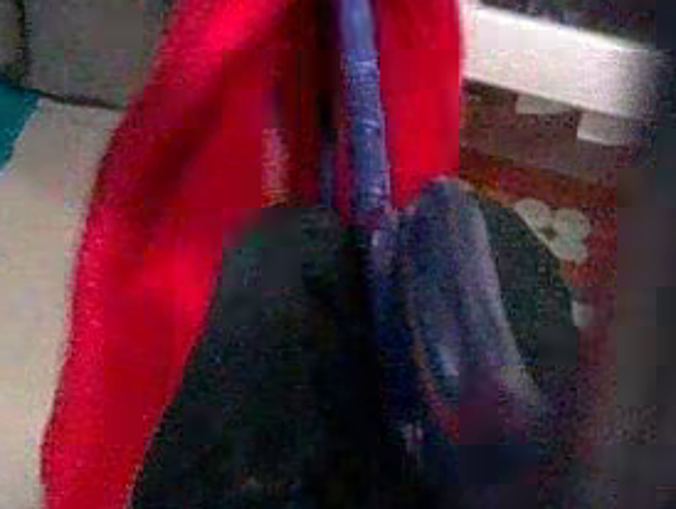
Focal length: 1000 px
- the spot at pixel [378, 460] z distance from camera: 6.7 cm
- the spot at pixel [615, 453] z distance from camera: 7.0 cm
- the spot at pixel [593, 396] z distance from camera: 7.2 cm
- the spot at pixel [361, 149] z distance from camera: 9.7 cm
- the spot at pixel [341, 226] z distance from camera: 8.4 cm
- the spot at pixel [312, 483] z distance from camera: 6.2 cm
